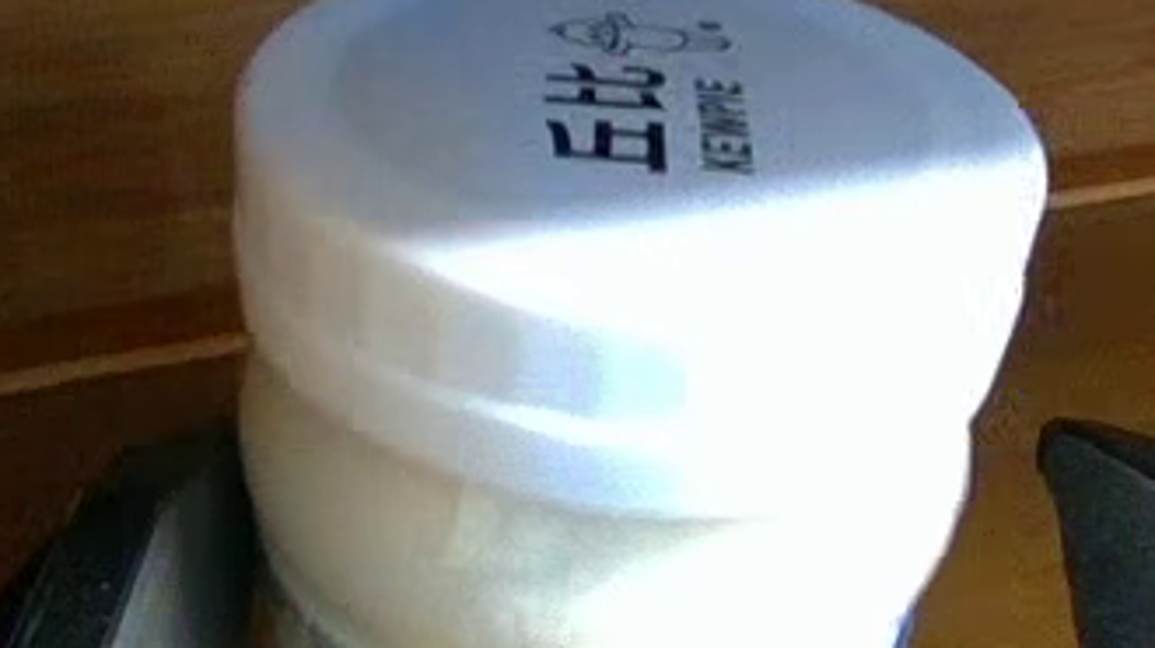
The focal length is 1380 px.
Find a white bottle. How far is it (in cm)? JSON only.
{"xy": [628, 250], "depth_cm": 7.7}
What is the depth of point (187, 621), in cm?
9.0
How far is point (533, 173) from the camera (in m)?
0.082
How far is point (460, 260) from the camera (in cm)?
7.6
